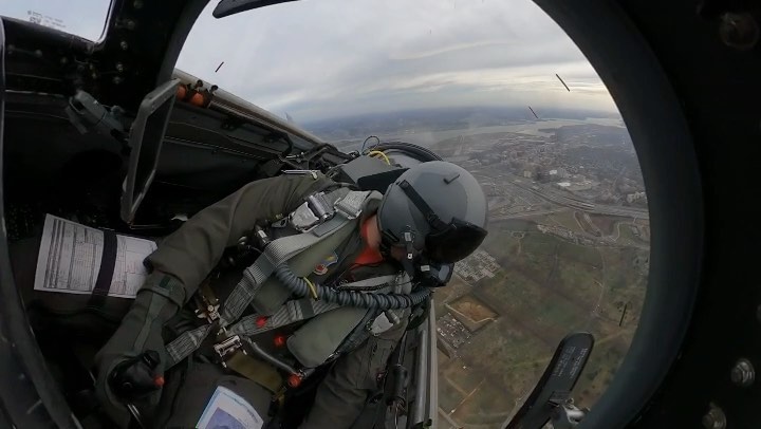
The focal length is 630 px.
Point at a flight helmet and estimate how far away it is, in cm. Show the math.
Position in the image: (432, 215)
Opposite edges: (381, 243), (480, 188)
Size in the image = √((480 - 381)² + (243 - 188)²) = 113 px
True size ≈ 25.5 cm
Depth = focal length × true size / size in the image = 630 × 25.5 / 113 = 142.2 cm
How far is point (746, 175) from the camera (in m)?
0.627
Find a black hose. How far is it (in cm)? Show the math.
Position in the image: (350, 295)
Opposite edges: (275, 276), (422, 301)
Size in the image = √((422 - 275)² + (301 - 276)²) = 149 px
True size ≈ 33.3 cm
Depth = focal length × true size / size in the image = 630 × 33.3 / 149 = 140.8 cm
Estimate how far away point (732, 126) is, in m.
0.626
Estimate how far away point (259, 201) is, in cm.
150.5
